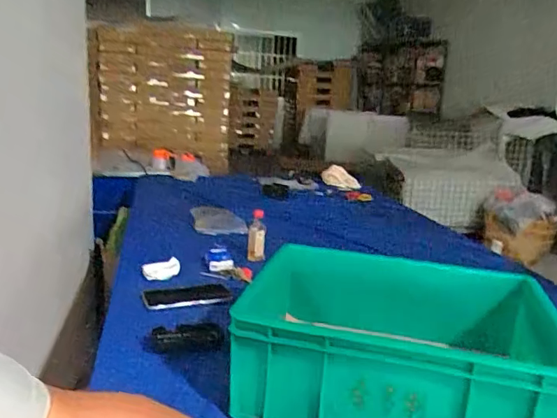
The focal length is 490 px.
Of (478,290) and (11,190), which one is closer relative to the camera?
(478,290)

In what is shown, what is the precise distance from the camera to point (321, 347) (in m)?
0.549

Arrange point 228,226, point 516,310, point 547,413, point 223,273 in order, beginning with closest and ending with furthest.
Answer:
1. point 547,413
2. point 516,310
3. point 223,273
4. point 228,226

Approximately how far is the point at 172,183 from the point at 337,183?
2.213ft

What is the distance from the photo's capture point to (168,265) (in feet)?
3.325

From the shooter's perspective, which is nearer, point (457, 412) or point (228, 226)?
point (457, 412)

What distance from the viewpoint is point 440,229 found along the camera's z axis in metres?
1.688

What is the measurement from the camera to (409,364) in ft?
1.747

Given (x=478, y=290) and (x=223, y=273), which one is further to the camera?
(x=223, y=273)

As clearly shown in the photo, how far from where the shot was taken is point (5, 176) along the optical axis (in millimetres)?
1377

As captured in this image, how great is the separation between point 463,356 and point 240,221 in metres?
0.879

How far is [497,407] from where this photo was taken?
1.719 ft

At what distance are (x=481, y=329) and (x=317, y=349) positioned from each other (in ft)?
1.151

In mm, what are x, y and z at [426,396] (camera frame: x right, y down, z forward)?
(165, 209, 541)

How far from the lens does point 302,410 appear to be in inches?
23.11

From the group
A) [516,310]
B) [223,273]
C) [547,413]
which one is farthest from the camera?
[223,273]

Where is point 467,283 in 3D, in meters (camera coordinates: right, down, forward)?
(0.296, 0.117, 0.761)

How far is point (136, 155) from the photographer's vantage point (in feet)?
7.057

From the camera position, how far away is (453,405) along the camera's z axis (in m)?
0.536

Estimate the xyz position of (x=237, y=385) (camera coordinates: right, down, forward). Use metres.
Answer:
(-0.050, 0.219, 0.604)

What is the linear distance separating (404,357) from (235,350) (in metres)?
0.195

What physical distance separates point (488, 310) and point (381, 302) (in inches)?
6.44

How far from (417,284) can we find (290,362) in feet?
0.991
